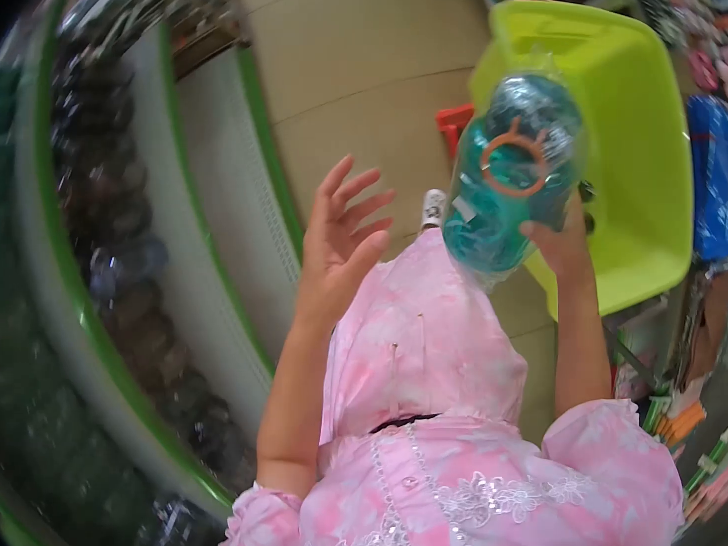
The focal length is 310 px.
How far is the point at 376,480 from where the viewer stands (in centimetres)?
18.3

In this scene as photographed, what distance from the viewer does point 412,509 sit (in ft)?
0.47

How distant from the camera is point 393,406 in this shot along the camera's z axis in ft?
1.14

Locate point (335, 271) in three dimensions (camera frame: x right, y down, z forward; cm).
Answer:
(-2.2, -0.1, 23.4)

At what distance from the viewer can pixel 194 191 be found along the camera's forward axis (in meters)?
1.07

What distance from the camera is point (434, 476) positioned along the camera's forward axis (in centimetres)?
16.7

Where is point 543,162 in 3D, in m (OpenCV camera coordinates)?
(0.115, -0.075, 0.165)

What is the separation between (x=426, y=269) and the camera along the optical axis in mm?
690

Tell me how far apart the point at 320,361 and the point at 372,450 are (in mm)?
115

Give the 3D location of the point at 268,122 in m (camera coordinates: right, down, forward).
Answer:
(-0.380, -0.580, 1.034)

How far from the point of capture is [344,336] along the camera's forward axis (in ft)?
1.91

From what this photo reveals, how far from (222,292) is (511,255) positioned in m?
0.69

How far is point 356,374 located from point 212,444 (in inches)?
25.32

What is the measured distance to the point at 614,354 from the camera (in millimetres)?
776

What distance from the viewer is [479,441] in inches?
7.66
